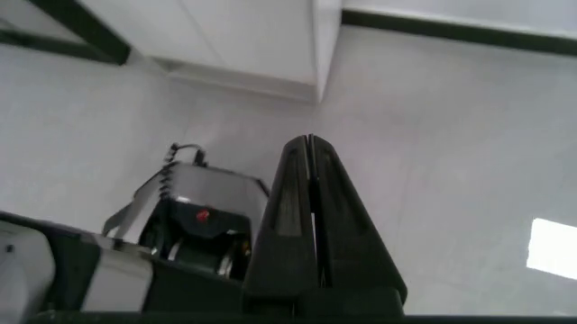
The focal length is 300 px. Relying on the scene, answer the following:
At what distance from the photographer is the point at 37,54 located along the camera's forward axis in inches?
40.93

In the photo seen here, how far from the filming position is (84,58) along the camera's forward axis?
100.8 cm

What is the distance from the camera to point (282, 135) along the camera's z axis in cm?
88.1

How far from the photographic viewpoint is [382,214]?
2.656 ft

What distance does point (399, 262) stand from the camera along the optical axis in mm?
797
